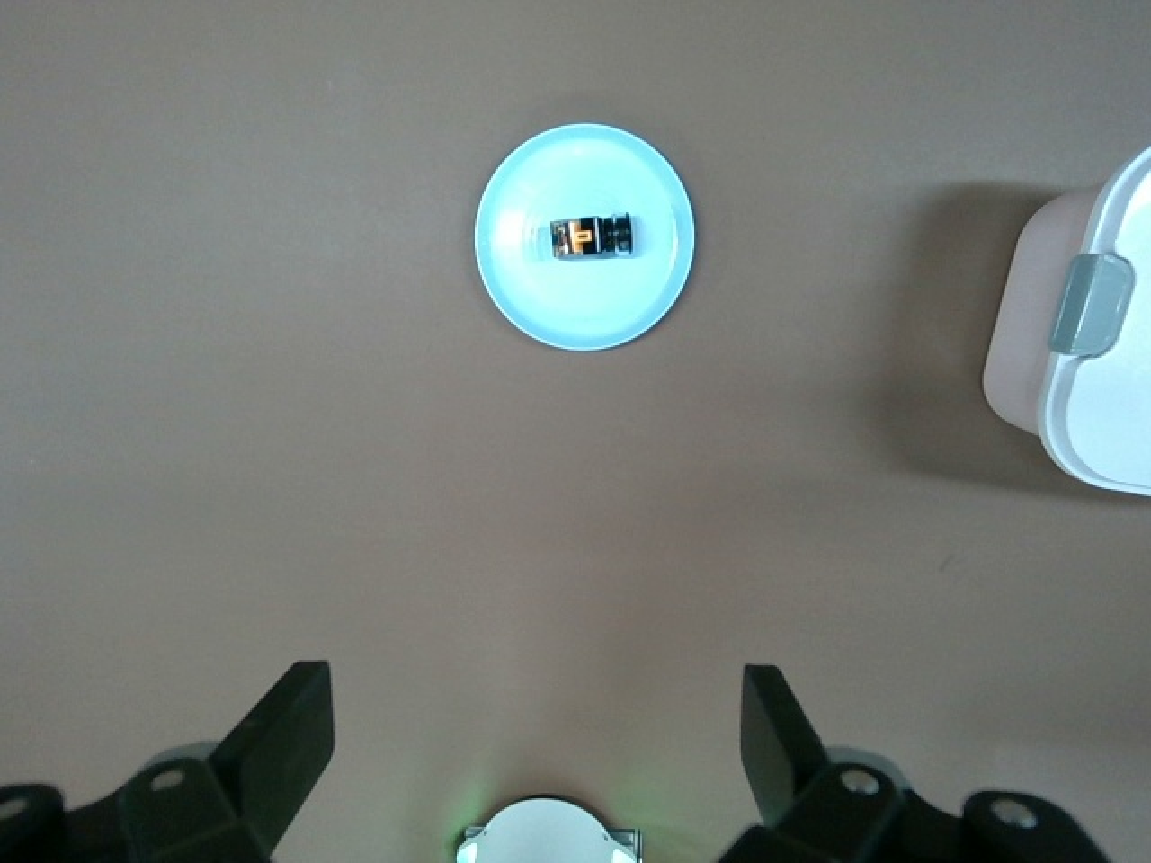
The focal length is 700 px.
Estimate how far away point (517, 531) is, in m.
0.66
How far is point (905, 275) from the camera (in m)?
0.60
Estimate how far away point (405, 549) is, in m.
0.67
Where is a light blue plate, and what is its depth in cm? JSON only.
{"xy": [585, 169], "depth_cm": 58.6}
